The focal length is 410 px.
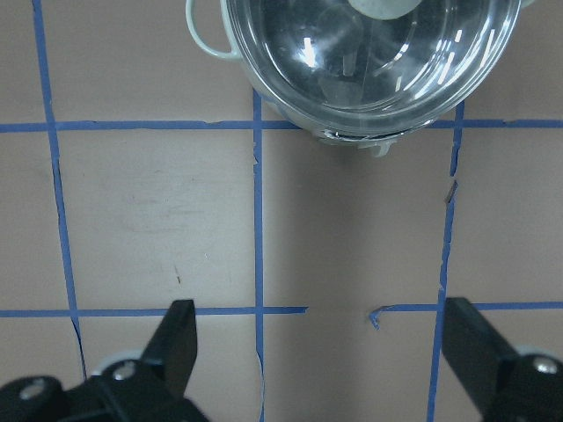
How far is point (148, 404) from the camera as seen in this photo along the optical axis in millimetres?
84

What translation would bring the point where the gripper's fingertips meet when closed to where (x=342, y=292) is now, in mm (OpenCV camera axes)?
(59, 69, 377)

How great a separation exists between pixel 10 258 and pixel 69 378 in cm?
17.9

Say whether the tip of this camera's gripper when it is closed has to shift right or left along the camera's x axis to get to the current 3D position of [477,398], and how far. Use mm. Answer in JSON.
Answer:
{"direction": "right", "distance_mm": 43}

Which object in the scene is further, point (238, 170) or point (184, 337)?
point (238, 170)

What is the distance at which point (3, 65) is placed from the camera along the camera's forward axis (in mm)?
461

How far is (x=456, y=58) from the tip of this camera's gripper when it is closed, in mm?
309

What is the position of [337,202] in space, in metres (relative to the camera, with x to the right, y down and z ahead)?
(0.060, -0.009, 0.510)

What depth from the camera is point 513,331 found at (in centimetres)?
55.6

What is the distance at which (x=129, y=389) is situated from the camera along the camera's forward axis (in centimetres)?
9.3

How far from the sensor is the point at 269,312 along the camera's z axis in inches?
21.26

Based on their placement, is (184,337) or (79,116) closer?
(184,337)

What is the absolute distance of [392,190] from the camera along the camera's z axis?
0.508 m

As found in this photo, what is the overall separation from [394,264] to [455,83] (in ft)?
0.819

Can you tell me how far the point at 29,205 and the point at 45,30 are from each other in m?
0.204

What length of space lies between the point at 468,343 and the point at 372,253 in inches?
15.99

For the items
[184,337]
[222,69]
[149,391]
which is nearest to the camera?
[149,391]

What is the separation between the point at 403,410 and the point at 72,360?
45.8 cm

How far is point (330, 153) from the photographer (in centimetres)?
49.5

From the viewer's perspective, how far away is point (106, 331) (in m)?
0.539

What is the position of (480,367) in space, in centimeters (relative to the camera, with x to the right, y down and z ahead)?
(5.4, 4.4, 11.5)

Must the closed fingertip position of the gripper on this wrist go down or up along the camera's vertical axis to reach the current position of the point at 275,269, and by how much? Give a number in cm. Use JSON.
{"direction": "down", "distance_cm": 3.8}

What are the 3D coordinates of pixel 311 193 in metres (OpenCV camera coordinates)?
(0.028, -0.019, 0.506)

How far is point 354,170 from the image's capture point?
19.71 inches

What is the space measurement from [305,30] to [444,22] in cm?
13.7

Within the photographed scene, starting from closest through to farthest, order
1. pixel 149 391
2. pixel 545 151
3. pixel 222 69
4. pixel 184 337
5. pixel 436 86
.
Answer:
pixel 149 391 → pixel 184 337 → pixel 436 86 → pixel 222 69 → pixel 545 151

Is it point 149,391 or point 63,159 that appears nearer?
point 149,391
